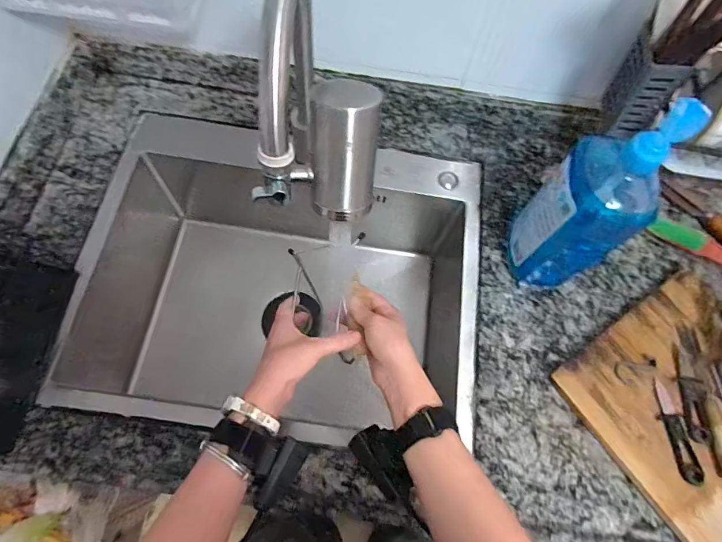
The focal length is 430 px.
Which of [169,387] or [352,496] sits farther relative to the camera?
[169,387]

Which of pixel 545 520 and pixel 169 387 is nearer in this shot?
pixel 545 520

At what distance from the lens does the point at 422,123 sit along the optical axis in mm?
696

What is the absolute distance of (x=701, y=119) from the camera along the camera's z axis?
0.366m

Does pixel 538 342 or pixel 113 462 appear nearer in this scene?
pixel 113 462

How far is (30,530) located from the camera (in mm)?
521

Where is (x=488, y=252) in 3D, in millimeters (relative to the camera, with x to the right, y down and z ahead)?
(185, -26, 623)

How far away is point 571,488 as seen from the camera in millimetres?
515

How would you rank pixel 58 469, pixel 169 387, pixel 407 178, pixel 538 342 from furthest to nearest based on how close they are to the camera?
pixel 169 387
pixel 407 178
pixel 538 342
pixel 58 469

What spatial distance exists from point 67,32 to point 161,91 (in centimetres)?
14.6

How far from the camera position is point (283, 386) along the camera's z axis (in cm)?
43.9

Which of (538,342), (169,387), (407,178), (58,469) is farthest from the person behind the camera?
(169,387)

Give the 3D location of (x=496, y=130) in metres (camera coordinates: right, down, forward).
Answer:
(0.219, -0.226, 0.692)

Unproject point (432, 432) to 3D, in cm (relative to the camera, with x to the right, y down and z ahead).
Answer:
(6.5, 14.8, 39.2)

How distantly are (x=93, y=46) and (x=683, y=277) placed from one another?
0.937 m

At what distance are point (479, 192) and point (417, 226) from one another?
186 millimetres

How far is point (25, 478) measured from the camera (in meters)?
0.541

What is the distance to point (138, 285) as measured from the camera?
0.696 meters

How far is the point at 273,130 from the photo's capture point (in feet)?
1.088

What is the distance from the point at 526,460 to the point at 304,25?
0.554m

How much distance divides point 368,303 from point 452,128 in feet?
1.158

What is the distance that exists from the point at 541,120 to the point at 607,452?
482 millimetres

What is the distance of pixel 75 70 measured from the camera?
67.1 centimetres
